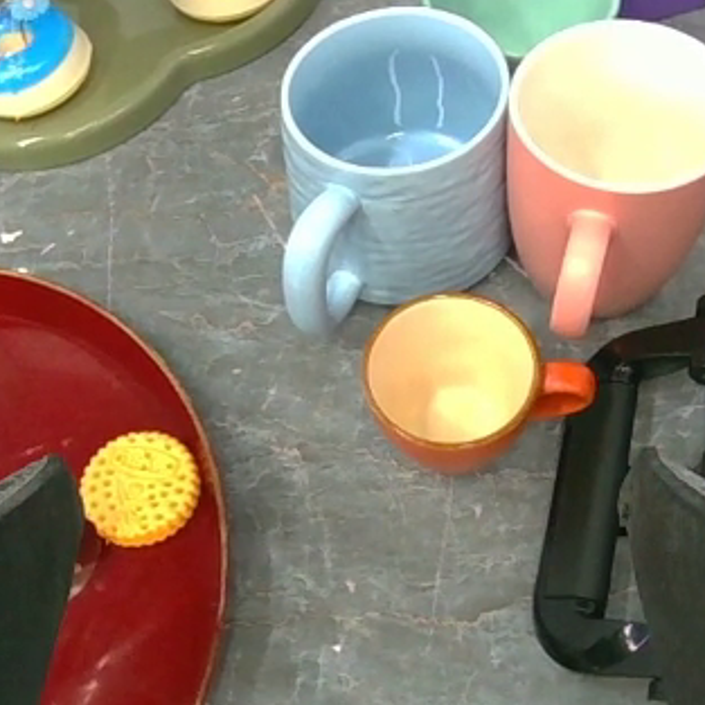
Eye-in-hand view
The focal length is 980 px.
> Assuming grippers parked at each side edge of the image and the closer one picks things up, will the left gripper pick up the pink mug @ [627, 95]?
no
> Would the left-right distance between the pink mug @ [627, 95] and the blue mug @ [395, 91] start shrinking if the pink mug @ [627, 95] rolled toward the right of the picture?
no
